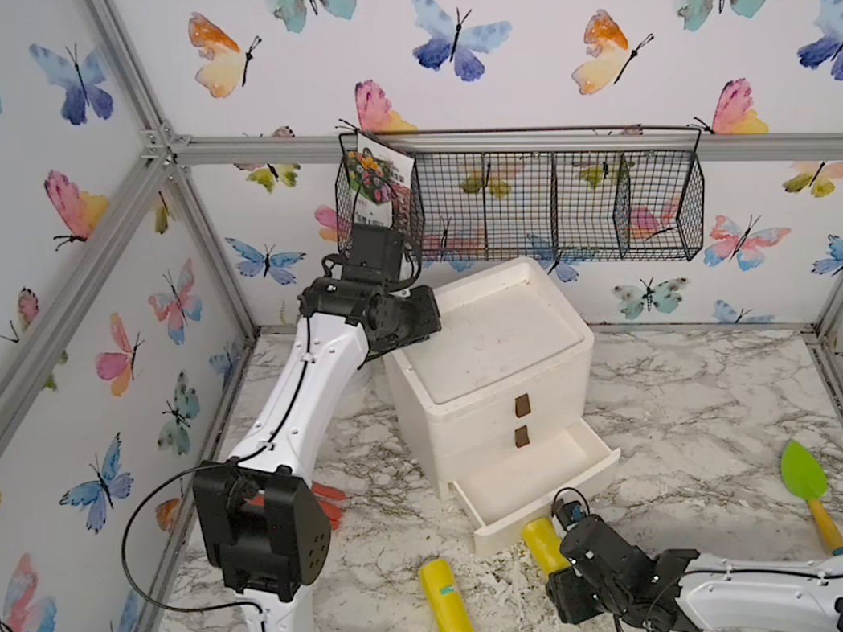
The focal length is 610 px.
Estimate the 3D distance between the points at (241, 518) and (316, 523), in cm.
6.8
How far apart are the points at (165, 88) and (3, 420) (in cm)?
56.9
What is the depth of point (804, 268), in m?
1.165
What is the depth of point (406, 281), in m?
0.744
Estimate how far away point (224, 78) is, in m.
0.886
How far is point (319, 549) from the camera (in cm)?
56.1
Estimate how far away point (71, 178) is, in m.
0.793
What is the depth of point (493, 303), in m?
0.934
